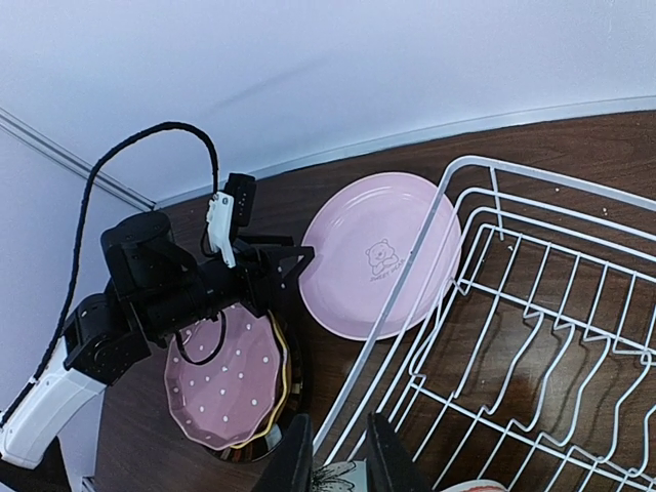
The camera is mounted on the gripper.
the pink plate @ (363,233) lateral offset from the fingertips:
right by 3 cm
the dish rack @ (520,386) lateral side vs the fingertips:
right
TCP to the pink plate @ (363,233) along tool axis:
33 cm
forward distance from the fingertips along the gripper's axis to the dish rack:
13 cm
